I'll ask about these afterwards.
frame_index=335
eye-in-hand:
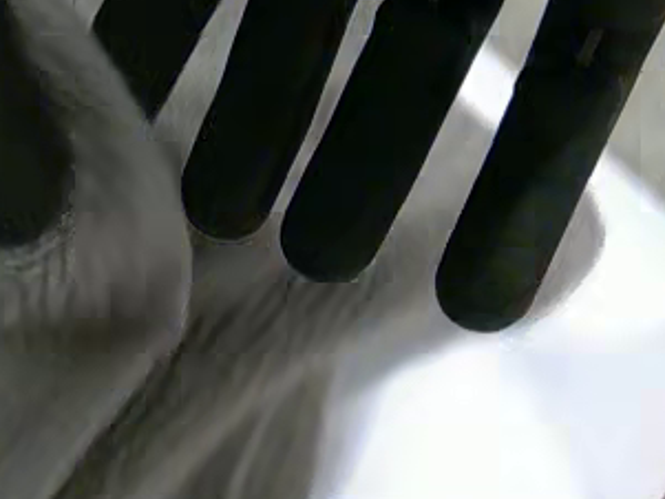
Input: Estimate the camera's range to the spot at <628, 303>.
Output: 37.6 centimetres.
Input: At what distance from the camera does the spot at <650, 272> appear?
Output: 43.3 centimetres.
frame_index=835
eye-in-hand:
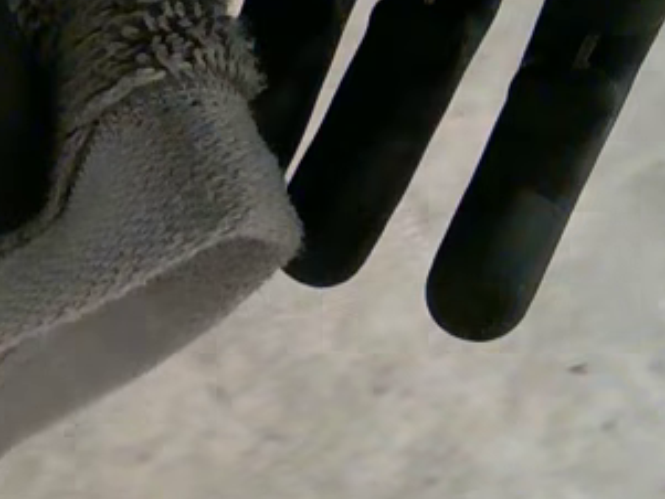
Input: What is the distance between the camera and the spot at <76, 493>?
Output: 51.7 centimetres.
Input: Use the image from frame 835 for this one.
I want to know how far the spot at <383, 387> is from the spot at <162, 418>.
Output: 17.2 centimetres.
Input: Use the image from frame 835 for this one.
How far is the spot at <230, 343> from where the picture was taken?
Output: 58.6 centimetres.
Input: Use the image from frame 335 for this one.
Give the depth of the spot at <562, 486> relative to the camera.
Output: 23.5 centimetres.
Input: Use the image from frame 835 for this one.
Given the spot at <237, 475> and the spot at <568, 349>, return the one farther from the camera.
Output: The spot at <568, 349>.
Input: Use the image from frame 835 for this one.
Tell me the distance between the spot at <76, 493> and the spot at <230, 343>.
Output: 14.3 centimetres.
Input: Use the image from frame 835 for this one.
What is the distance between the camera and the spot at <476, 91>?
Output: 72.2 centimetres.
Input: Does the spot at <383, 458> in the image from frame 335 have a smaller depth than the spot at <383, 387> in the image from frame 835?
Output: Yes.
